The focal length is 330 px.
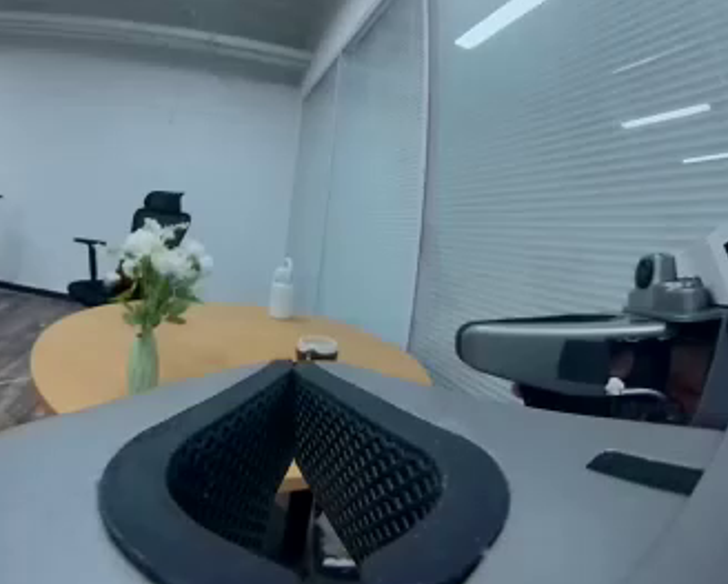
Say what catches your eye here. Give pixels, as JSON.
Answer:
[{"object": "blind-covered glass wall", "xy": [609, 123]}]

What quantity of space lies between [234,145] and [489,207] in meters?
2.83

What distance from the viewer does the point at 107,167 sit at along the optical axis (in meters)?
2.46

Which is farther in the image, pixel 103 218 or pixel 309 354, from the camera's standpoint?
pixel 103 218

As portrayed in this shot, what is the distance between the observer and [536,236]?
0.80m

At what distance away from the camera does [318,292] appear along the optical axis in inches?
88.01

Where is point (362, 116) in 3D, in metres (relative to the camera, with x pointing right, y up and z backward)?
(0.024, 0.941, -1.662)

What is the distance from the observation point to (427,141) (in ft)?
3.81

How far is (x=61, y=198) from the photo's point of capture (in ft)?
7.64

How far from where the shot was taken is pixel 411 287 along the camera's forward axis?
4.158ft

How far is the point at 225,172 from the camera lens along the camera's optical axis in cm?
293.4

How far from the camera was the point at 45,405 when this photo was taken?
16.28 inches

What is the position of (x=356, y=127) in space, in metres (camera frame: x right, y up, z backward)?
(-0.017, 0.924, -1.758)

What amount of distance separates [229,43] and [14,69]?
2.48 m

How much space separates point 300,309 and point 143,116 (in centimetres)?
245.9

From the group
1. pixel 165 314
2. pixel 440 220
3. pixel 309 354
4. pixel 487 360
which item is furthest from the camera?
pixel 440 220

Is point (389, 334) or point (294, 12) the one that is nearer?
point (389, 334)

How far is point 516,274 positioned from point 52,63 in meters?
4.26
